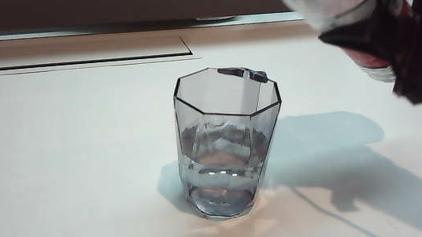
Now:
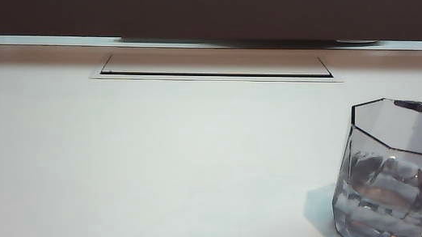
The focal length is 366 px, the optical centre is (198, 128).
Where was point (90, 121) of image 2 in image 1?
out of view
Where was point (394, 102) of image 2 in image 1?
[218, 70]
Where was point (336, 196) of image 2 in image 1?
[180, 168]
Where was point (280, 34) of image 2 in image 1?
[139, 16]
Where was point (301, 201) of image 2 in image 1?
[156, 177]
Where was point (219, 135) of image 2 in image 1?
[75, 125]
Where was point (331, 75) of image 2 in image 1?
[190, 53]
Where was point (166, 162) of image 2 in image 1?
[13, 163]
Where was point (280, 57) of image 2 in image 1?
[143, 39]
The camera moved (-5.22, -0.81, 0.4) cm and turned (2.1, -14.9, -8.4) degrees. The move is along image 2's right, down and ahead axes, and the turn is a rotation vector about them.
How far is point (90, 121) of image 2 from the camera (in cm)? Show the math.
Same point in image 1: out of view, so can't triangulate
Depth ≈ 46.3 cm
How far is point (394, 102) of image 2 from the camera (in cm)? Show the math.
Same point in image 1: (218, 70)
Lens distortion: small
Without the rotation = (218, 70) rotated by (-2.1, 14.9, 8.4) degrees = (324, 92)
Shift in x = 324 - 394 = -70 px
Pixels from centre = 324 - 198 = 126 px
Depth = (focal length · move right - pixels from centre · move ahead) / shift = (366 · (-5.22) - 126 · 0.4) / (-70) = (-1910.52 - 50.4) / (-70) = -1960.92 / (-70) = 28.0 cm
